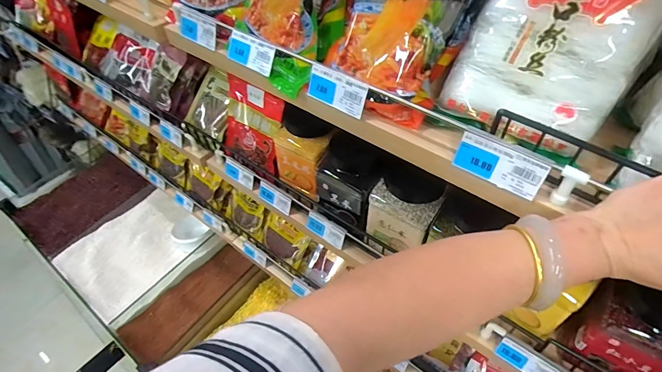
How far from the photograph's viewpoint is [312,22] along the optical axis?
44.6 cm

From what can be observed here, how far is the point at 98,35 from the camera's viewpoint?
116.6 cm

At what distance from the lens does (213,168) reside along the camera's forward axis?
2.745ft

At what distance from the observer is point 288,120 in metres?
0.676

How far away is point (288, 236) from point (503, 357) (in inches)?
22.42

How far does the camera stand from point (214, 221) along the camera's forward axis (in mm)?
1049

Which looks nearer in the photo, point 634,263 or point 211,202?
point 634,263

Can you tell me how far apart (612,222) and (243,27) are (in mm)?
486

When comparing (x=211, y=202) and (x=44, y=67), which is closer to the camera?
(x=211, y=202)

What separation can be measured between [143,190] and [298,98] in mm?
1214

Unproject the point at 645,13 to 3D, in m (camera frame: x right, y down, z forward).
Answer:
(0.268, -0.147, 0.318)

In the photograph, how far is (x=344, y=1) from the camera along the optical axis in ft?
1.580

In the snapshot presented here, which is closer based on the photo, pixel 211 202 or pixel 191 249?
pixel 211 202

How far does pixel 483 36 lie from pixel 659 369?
17.49 inches

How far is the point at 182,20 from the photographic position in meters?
0.588

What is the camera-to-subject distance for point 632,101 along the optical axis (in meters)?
0.405

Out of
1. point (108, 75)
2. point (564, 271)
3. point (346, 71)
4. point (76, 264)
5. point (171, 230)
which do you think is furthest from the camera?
point (171, 230)

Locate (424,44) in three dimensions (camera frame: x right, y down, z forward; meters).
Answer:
(0.096, -0.146, 0.384)

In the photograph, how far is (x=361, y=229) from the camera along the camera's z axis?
0.651 meters

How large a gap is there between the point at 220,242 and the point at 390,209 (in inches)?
36.84

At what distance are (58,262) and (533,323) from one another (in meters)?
1.367

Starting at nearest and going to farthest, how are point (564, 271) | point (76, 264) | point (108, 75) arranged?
1. point (564, 271)
2. point (108, 75)
3. point (76, 264)

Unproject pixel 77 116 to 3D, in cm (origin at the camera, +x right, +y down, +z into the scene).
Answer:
(-97.4, -26.7, 143.3)
